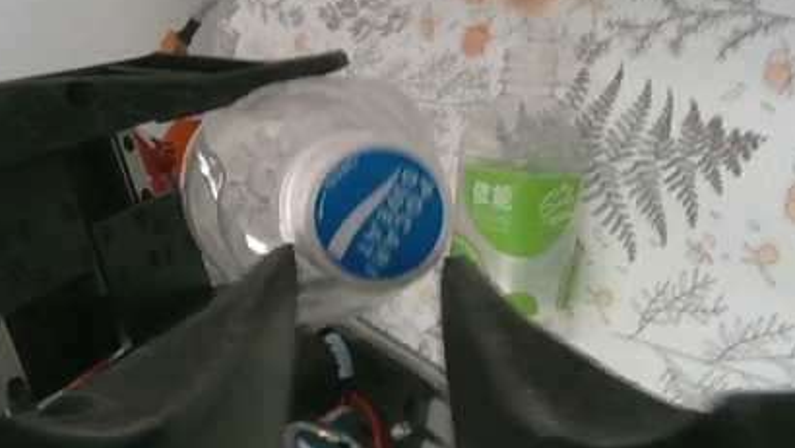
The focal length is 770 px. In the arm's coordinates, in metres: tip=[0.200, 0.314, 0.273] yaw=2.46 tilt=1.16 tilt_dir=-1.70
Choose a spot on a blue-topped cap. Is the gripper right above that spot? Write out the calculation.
Blue-topped cap: pixel (367, 214)
Going straight down, the gripper lands at: (367, 267)
Offset right in the picture: about -0.002 m
Offset up in the picture: about 0.010 m
Picture right, in the arm's axes = (cos(yaw), sin(yaw)) = (cos(2.46), sin(2.46)) = (-0.777, 0.630)
Picture up, in the arm's axes = (-sin(yaw), cos(yaw)) = (-0.630, -0.777)
Move = offset right * picture right + offset up * picture up = -0.002 * (-0.777, 0.630) + 0.010 * (-0.630, -0.777) = (-0.005, -0.009) m
Target = tip + move = (0.200, 0.314) + (-0.005, -0.009) = (0.195, 0.305) m
Distance to move = sqrt((-0.005)^2 + (-0.009)^2) = 0.010 m
Lined up (within 0.02 m)? 0.010 < 0.02, so yes
